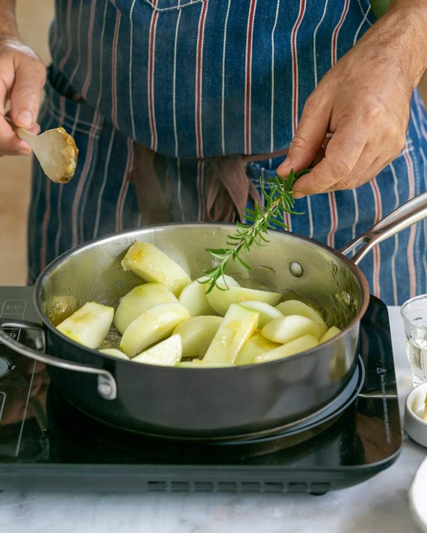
Tell me how much more distant pixel [210, 192] is than the rosemary sprig at [255, 227]. Use meters. Format: JSON Answer: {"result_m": 0.239}
Give me the range from the camera to the peeled apple piece at [238, 297]. Use meters. Format: JSON Answer: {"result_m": 0.899}
What's the distance from my viewpoint to the wooden spoon in meters? Format: JSON Answer: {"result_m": 0.925}
distance camera pixel [271, 22]
Use meters. Format: JSON Answer: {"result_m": 1.060}
Give the depth of pixel [271, 252] relative to the camera. Use meters. Format: JSON Answer: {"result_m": 0.940}
